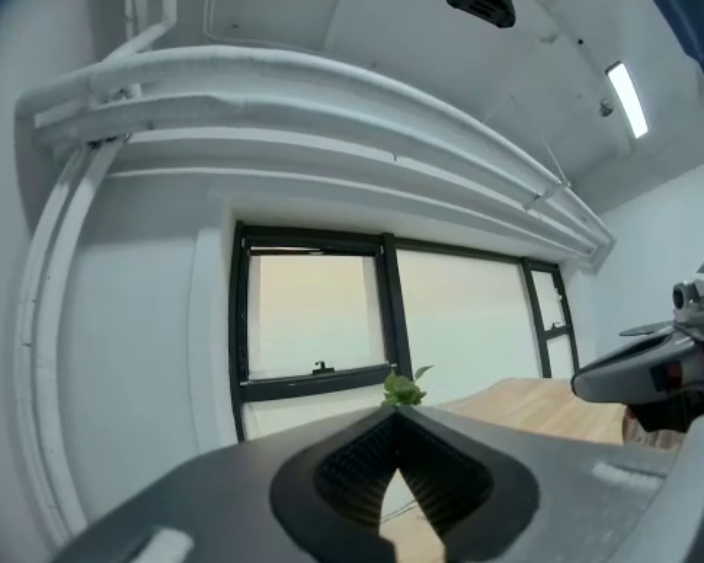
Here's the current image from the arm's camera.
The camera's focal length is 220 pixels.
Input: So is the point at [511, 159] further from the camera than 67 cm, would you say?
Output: Yep.
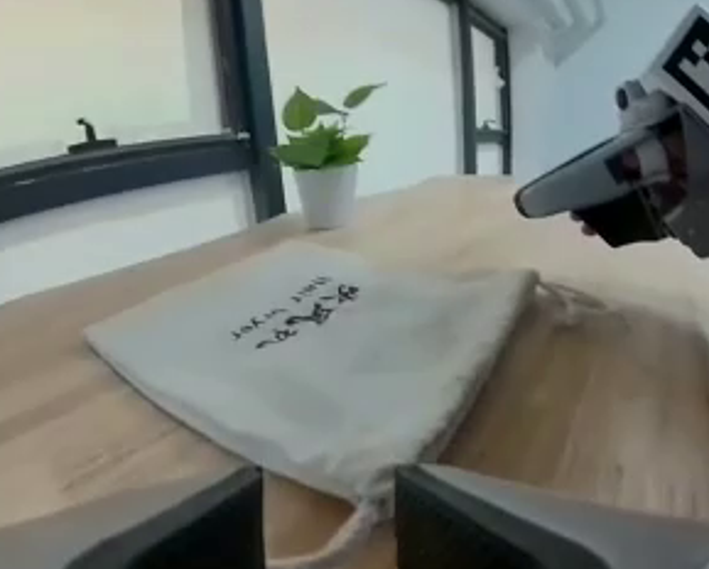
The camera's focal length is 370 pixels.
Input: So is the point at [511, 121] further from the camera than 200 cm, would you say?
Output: Yep.
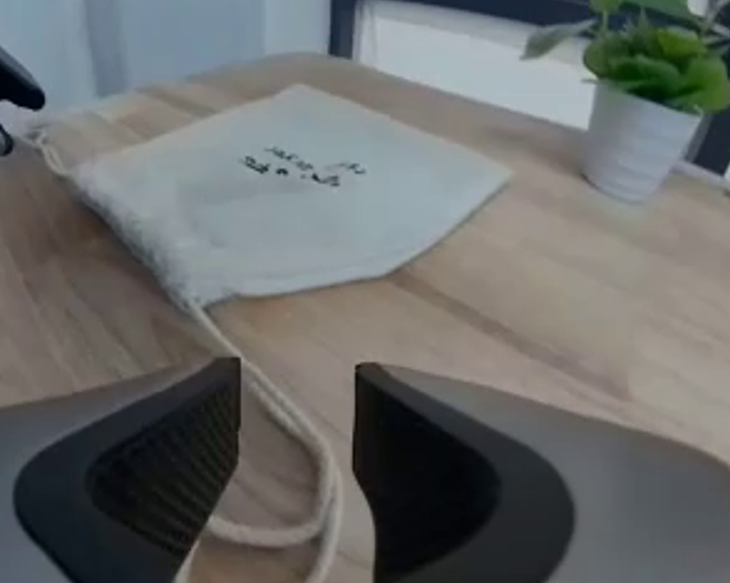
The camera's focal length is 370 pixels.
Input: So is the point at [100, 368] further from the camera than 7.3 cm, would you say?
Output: Yep.
